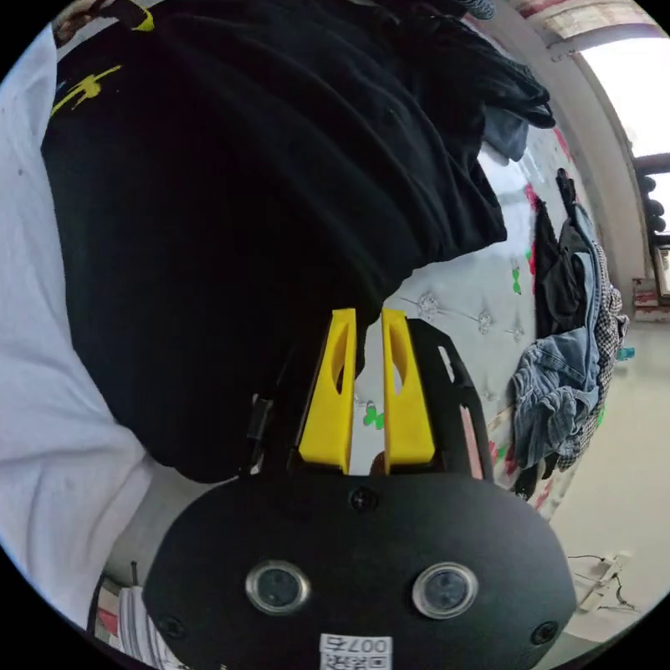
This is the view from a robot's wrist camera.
Q1. How far is the surface at (505, 429) from me, looking through this camera? No need to be exact. Tell me briefly.
A1. 40 cm, roughly.

Q2. Which is the more faraway one, the surface at (307, 435) or the surface at (539, 263)? Answer in a sentence.
A2. I'd go with the surface at (539, 263).

Q3. Given the surface at (516, 465) and the surface at (426, 290), return the one closer to the camera. Answer in a sentence.
A3. The surface at (426, 290) is the nearer one.

Q4. Estimate depth: the surface at (497, 149). No need to be exact. Answer in a sentence.
A4. The camera is 32 cm from the surface at (497, 149).

Q5. Tell me the distance between the surface at (307, 435) and the surface at (497, 149). No need to be exact. Answer in a sentence.
A5. They're about 60 cm apart.

